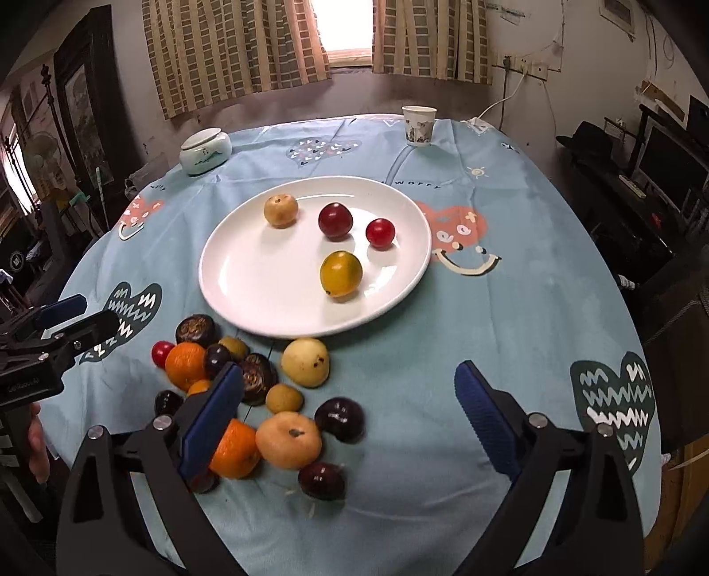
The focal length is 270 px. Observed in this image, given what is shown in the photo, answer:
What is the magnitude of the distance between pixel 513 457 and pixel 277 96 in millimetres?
1370

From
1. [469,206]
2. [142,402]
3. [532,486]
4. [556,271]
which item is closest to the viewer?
[532,486]

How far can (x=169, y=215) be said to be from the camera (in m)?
0.424

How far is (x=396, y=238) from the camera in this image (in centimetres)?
30.3

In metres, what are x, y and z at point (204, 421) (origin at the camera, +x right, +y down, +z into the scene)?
(-0.047, 0.042, 0.071)

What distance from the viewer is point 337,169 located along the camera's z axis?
1.488ft

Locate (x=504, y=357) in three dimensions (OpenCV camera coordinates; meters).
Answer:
(0.133, 0.059, 0.205)

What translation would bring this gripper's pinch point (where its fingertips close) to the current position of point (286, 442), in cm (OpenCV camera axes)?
(-4.2, 6.1, 2.2)

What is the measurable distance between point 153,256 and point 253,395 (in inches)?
12.37

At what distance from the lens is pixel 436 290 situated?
26.1 centimetres

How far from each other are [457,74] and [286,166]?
806mm

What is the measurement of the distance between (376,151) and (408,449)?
50.7 centimetres

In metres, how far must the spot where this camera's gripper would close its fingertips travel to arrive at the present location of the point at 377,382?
0.090

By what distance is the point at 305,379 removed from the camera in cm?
19.4

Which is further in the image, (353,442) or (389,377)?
(389,377)

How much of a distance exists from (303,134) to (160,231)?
0.421m

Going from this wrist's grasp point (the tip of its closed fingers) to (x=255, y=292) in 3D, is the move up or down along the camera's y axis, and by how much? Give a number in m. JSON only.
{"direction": "up", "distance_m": 0.033}

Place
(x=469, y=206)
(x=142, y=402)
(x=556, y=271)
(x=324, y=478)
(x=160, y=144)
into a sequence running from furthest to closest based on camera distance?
(x=160, y=144) → (x=469, y=206) → (x=556, y=271) → (x=142, y=402) → (x=324, y=478)

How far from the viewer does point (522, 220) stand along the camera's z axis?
30.8 cm

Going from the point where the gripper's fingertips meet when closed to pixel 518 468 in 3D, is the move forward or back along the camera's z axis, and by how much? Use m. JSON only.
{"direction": "back", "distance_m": 0.076}

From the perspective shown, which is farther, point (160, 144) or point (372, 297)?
point (160, 144)

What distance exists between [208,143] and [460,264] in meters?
0.588

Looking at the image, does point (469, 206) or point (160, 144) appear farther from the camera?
point (160, 144)

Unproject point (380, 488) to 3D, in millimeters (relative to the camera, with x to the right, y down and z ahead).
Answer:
(21, 138, 152)

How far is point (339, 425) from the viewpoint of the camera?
16.7 cm

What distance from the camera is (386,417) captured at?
18.9 centimetres

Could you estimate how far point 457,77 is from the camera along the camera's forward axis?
0.735 metres
